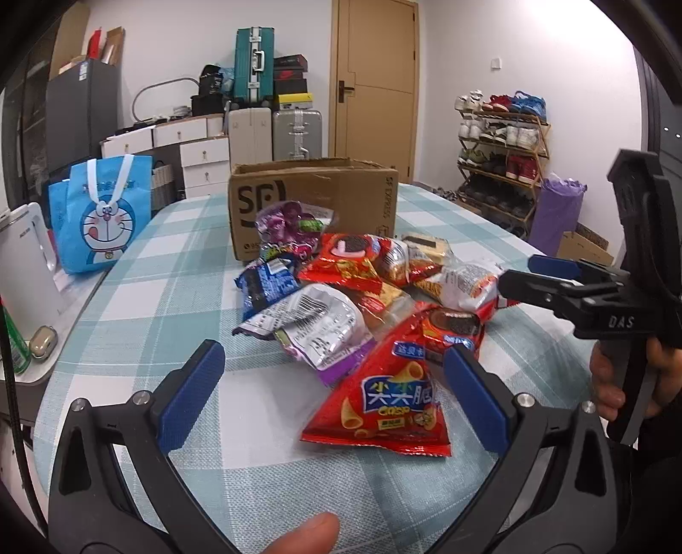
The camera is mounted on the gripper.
depth at the surface at (507, 322): 0.26 metres
measured depth of the surface at (552, 229): 1.28 metres
the surface at (448, 101) camera distance: 2.37 metres
depth reading for the surface at (491, 220): 1.88 metres
